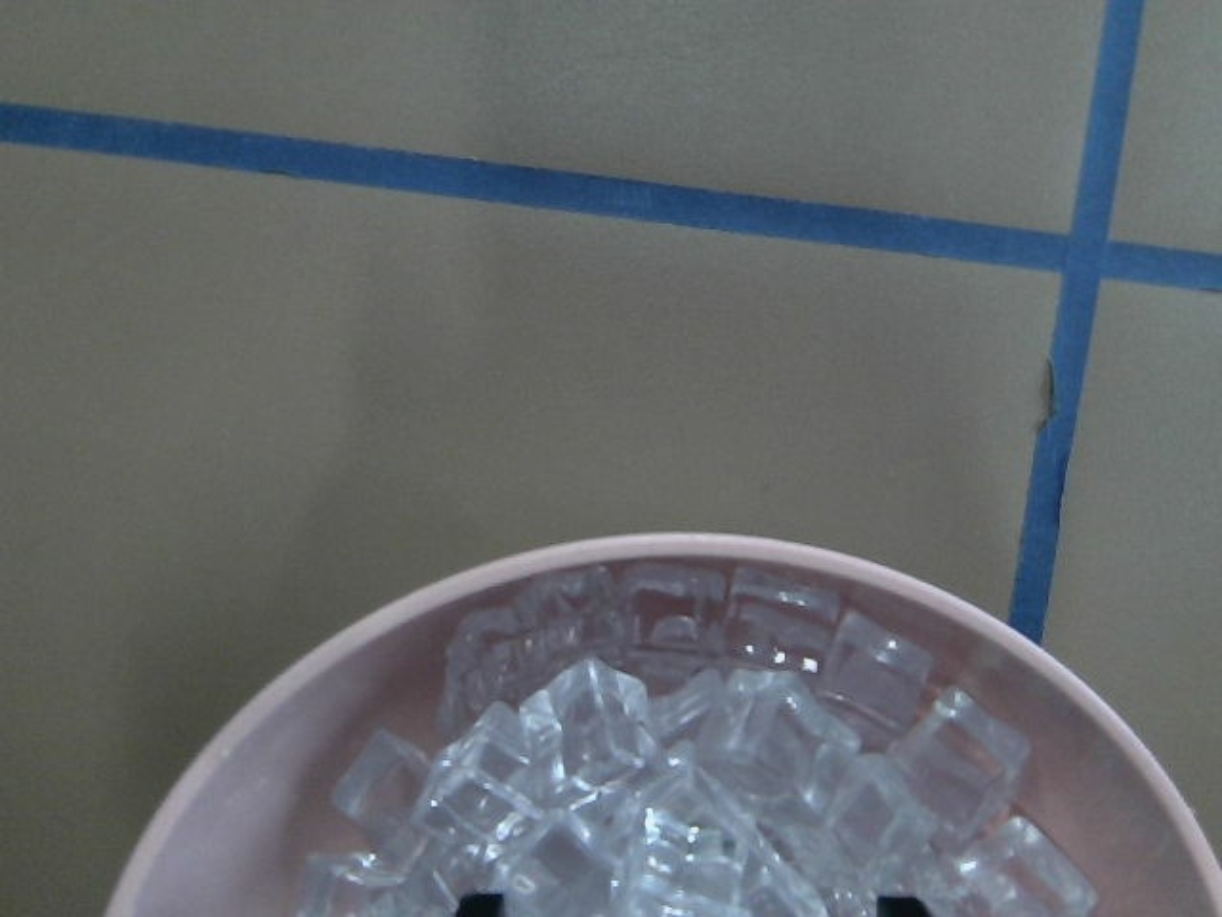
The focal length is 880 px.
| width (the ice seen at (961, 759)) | 26 millimeters |
